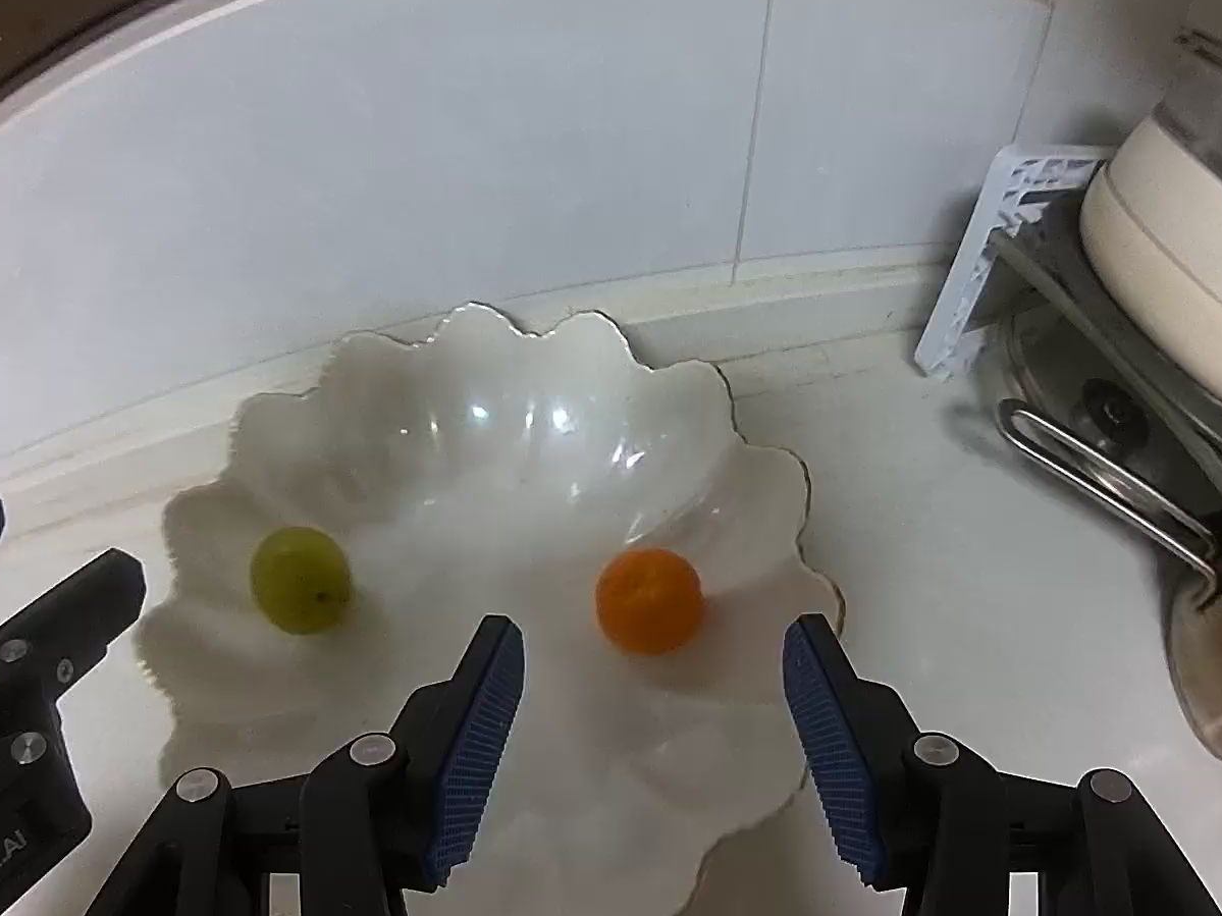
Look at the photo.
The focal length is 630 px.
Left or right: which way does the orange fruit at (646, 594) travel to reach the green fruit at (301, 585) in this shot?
Left

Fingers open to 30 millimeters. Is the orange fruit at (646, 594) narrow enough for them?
No

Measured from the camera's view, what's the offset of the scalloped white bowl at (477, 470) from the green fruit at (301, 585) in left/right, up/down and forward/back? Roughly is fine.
60 millimeters right, 48 millimeters up, 78 millimeters forward

